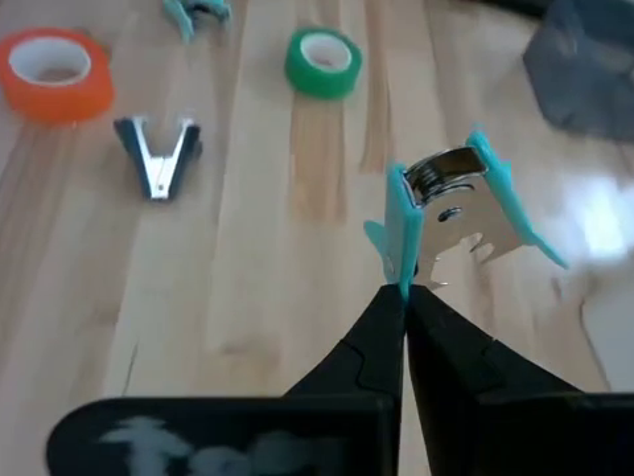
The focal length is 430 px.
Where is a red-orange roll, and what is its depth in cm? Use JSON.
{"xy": [49, 60], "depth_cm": 28.1}
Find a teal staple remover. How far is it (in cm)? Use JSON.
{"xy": [451, 198], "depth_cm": 11.8}
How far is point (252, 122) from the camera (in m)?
0.326
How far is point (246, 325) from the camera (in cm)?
25.4
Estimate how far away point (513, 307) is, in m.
0.322
